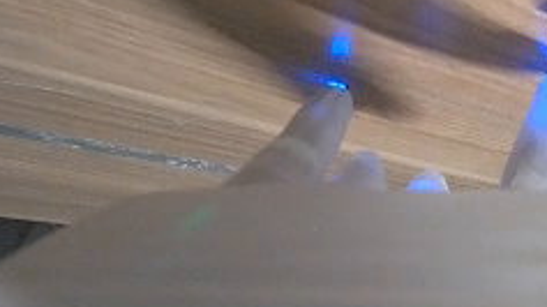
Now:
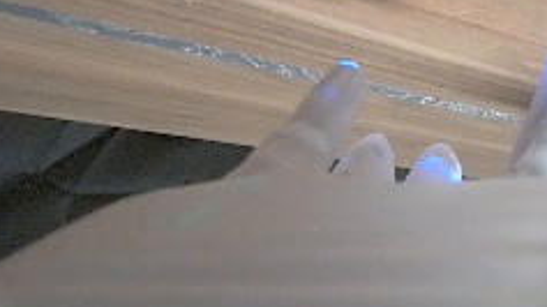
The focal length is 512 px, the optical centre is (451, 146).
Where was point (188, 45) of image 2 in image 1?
[174, 158]
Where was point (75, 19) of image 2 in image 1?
[58, 137]
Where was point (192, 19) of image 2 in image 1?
[181, 137]
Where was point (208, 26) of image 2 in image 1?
[197, 143]
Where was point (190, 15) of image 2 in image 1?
[180, 134]
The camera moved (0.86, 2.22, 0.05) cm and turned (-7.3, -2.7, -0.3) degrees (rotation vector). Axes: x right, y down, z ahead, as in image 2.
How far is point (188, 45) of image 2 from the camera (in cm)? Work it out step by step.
Same point in image 1: (174, 158)
Lens distortion: small, but non-square pixels can throw off triangulation
Depth ≈ 29.4 cm
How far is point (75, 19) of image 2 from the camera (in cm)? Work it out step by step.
Same point in image 1: (58, 137)
Lens distortion: small, but non-square pixels can throw off triangulation
Depth ≈ 26.8 cm
